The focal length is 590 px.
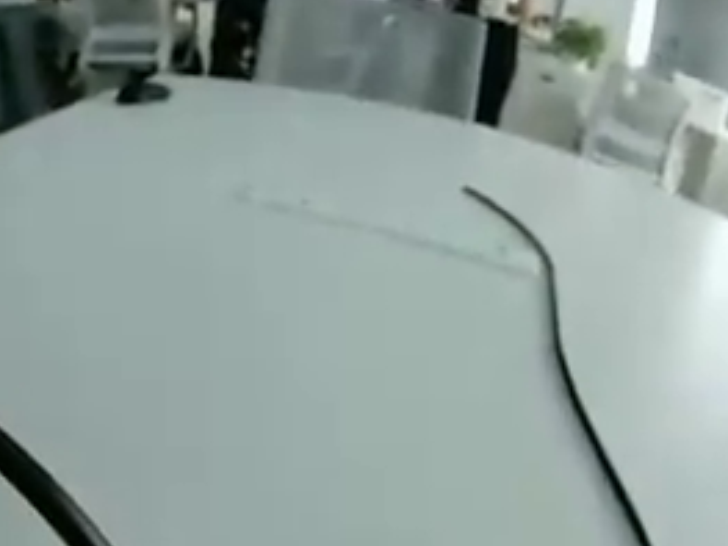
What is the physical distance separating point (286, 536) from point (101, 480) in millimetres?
97

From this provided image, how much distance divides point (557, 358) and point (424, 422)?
0.146m

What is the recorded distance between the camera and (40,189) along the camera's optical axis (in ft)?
1.862

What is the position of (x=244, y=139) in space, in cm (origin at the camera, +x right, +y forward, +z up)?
(-15.1, 77.6, 18.3)

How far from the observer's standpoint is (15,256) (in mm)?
435

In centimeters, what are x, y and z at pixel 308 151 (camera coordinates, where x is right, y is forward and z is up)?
(-6.6, 76.2, 16.0)

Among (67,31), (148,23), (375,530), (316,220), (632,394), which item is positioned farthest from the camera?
(67,31)

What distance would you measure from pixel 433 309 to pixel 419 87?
769 mm

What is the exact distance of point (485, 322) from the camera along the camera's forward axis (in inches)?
17.75

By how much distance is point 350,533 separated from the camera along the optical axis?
0.257 metres

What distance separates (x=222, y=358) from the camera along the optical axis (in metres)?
0.356

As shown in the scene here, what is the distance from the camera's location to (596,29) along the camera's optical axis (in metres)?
3.593

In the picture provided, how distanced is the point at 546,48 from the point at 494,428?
3548 millimetres

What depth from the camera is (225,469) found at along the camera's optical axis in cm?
27.7

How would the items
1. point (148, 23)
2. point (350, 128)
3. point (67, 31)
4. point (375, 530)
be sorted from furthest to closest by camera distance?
point (67, 31) → point (148, 23) → point (350, 128) → point (375, 530)

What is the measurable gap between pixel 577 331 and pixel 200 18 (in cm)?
332.0

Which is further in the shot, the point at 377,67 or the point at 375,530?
the point at 377,67

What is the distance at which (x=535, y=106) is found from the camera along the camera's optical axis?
313.3 centimetres

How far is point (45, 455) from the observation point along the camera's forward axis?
25.9 centimetres

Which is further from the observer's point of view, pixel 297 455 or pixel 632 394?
pixel 632 394

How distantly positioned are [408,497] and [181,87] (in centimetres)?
100.1

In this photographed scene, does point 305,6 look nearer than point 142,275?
No

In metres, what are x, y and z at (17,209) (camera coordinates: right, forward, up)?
(-0.342, 0.522, 0.080)
